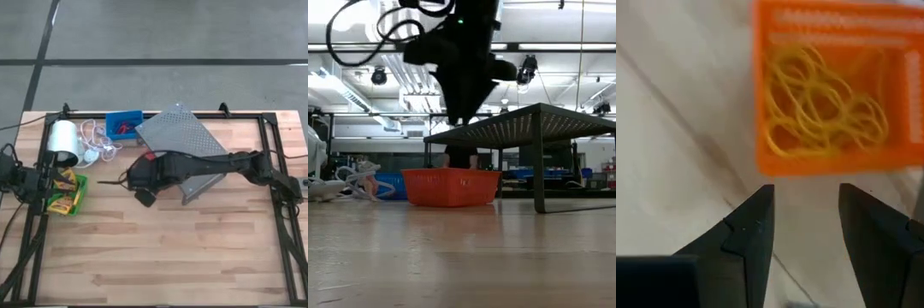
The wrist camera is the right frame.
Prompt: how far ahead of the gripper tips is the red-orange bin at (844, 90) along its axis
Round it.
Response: approximately 14 centimeters

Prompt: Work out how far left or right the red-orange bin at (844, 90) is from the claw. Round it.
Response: right by 4 centimeters

